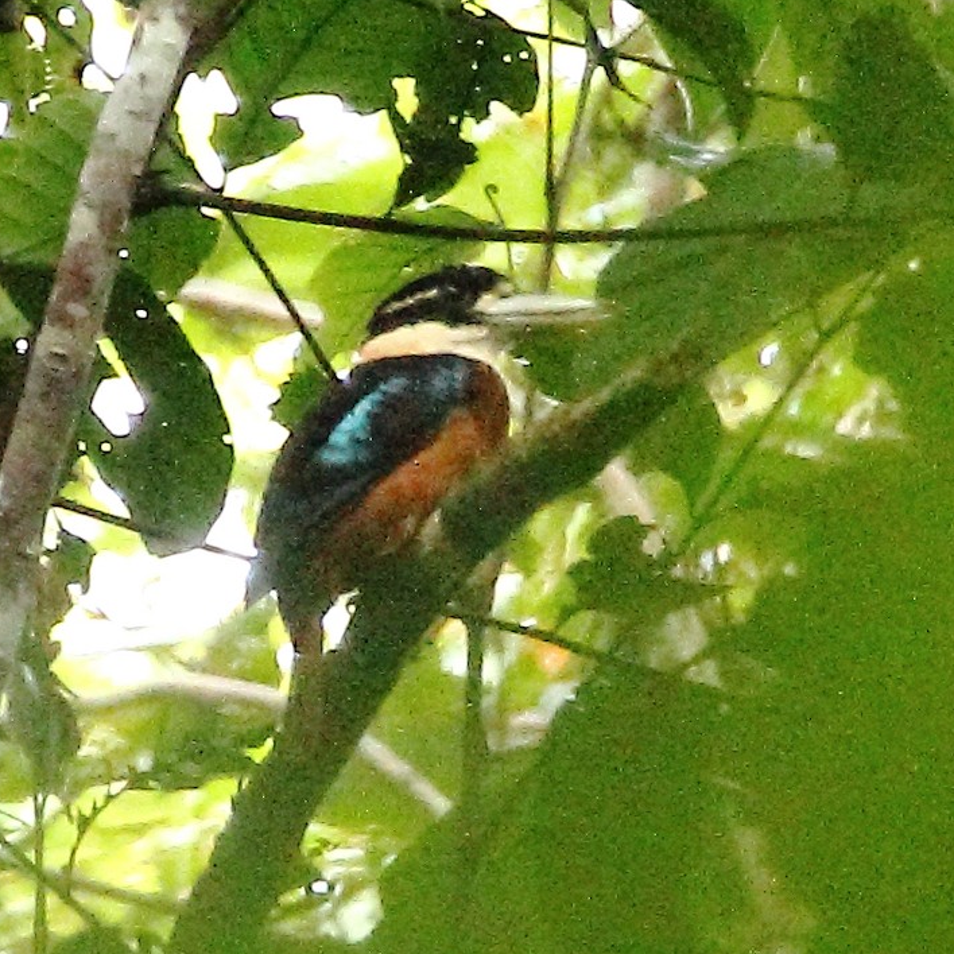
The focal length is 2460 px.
From where the camera sits, does the spot at pixel [380, 185] lie nearer than the spot at pixel [284, 864]? (Y/N) -> N
depth of the dark leaf at [165, 430]
Answer in cm. -> Around 95.9cm
How far off is the spot at pixel [284, 864] from the dark leaf at [165, 430]? Answer in cm. -> Around 20.7cm
Please report the distance between the lens and the spot at pixel [846, 204]. Answer in cm. -> Around 85.7cm
What's the depth of the spot at pixel [186, 410] in this frame? Answer in cm. -> Around 96.2cm
what is distance between the spot at pixel [186, 410] and the spot at pixel [380, 185]
Answer in cm. -> Around 12.9cm
